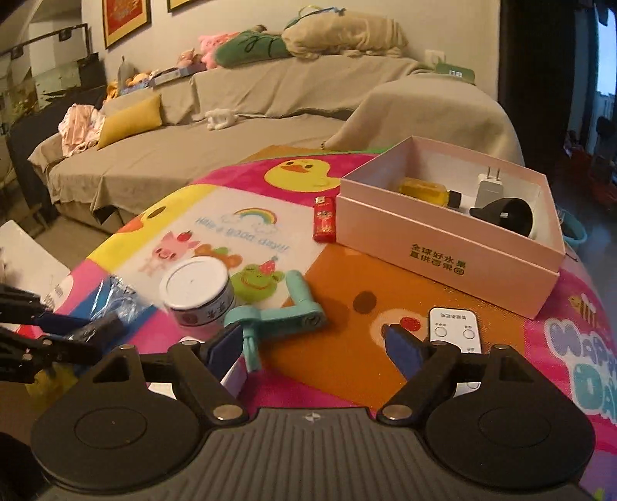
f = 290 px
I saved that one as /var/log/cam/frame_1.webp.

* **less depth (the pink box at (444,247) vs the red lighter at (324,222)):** The pink box
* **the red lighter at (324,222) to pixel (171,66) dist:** 189.9 cm
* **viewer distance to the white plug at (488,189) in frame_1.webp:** 29.9 cm
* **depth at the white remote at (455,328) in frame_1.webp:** 18.6 cm
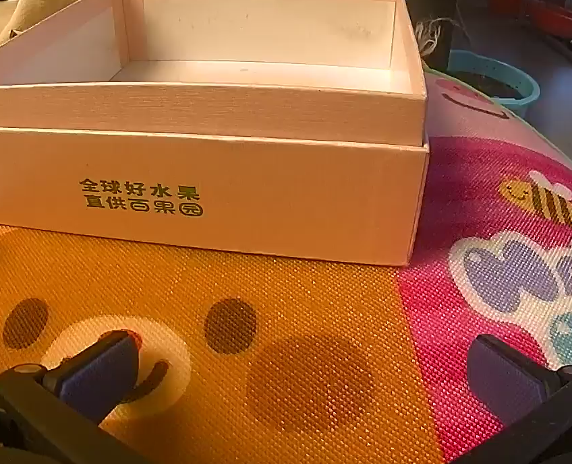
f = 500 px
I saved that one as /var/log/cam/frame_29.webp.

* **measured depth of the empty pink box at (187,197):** 18.1 cm
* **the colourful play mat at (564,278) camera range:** 17.9 cm
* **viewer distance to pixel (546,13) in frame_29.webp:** 216.4 cm
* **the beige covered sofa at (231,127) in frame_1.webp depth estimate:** 102.5 cm
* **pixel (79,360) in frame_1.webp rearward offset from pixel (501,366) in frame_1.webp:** 8.3 cm
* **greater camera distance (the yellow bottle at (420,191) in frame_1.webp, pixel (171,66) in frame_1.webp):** Pixel (171,66) in frame_1.webp
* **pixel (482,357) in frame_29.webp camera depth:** 11.0 cm
